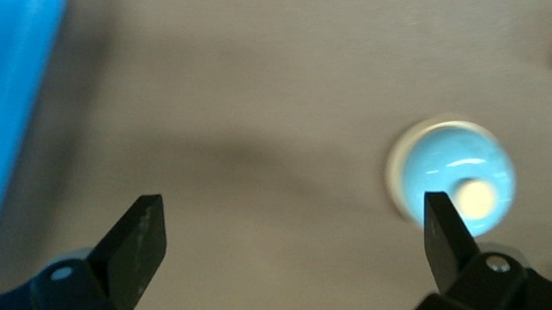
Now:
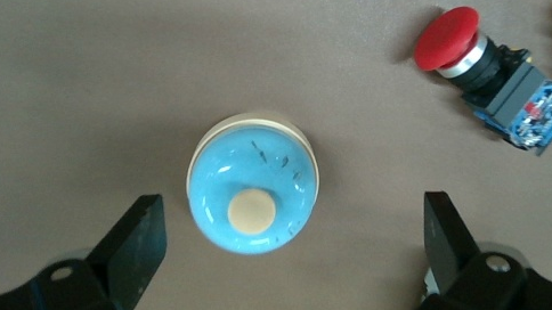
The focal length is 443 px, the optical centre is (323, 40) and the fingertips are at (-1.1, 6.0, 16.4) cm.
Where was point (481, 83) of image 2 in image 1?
out of view
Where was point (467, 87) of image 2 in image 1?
out of view
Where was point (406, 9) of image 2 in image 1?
out of view
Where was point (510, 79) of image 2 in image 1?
out of view
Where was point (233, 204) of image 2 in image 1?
[460, 193]
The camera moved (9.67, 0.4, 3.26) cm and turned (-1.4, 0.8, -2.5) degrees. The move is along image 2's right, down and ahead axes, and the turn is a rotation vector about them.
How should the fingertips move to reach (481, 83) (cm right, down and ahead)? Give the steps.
Same point in image 1: out of view, so can't triangulate
Estimated depth ≈ 20.9 cm
Right of the camera = (x - centre x) · depth / focal length = (481 - 323) · 20.9 / 443 = 7.5 cm
Down from the camera = (y - centre y) · depth / focal length = (83 - 40) · 20.9 / 443 = 2.0 cm
Offset = (right, down, depth) - fingertips = (7.5, 2.0, 20.9) - (-1.1, 6.0, 16.4) = (8.6, -4.0, 4.5) cm
Between the fingers? no
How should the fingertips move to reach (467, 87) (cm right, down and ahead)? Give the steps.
Same point in image 1: out of view, so can't triangulate
Estimated depth ≈ 21.4 cm
Right of the camera = (x - centre x) · depth / focal length = (467 - 323) · 21.4 / 443 = 7.0 cm
Down from the camera = (y - centre y) · depth / focal length = (87 - 40) · 21.4 / 443 = 2.3 cm
Offset = (right, down, depth) - fingertips = (7.0, 2.3, 21.4) - (-1.1, 6.0, 16.4) = (8.1, -3.7, 5.0) cm
Between the fingers? no
